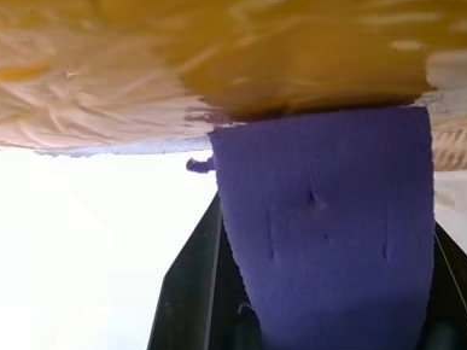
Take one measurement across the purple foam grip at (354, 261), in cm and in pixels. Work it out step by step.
Actual size ≈ 2.5 cm
Edge pixels: (242, 279), (433, 250)
Size in the image = √((433 − 242)² + (279 − 250)²) = 193 px
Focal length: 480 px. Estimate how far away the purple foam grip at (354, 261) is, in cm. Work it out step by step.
Depth = focal length × actual size / size in the image = 480 × 2.5 / 193 = 6.2 cm
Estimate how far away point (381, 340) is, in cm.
6.3
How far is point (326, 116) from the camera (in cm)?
5.8
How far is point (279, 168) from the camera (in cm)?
5.9
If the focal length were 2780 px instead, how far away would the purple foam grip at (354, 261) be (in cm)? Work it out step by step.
Depth = focal length × actual size / size in the image = 2780 × 2.5 / 193 = 36.0 cm
